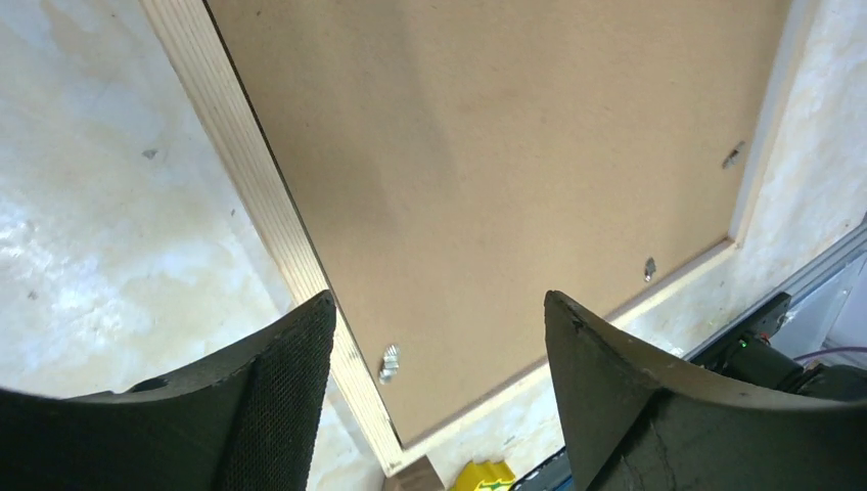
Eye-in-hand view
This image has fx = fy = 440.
**The gripper must shift which way to line up with the plain brown backing board @ column 504, row 135, left or right?**
Right.

**How far forward of the tool tip is the plain brown backing board @ column 504, row 135, along the tool axis?**
About 8.6cm.

